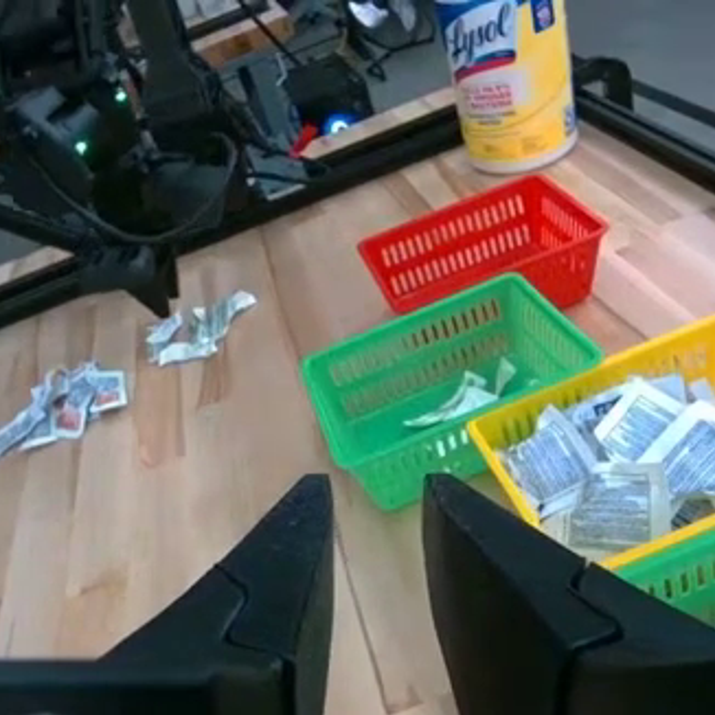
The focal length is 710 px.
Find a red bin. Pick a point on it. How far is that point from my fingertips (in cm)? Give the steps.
Where the fingertips would meet: pixel (394, 513), depth ≈ 10.9 cm
Red bin: pixel (490, 242), depth ≈ 56.3 cm
Ahead = object depth − fingertip depth = 56.3 − 10.9 = 45.4 cm
Right of the fingertips ≈ 12.0 cm
Down from the fingertips ≈ -13.7 cm
Total distance = √(ahead² + right² + down²) = √(45.4² + 12.0² + (-13.7)²) = 48.9 cm
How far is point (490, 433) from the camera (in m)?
0.369
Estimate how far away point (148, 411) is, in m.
0.573
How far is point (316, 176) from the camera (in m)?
0.782
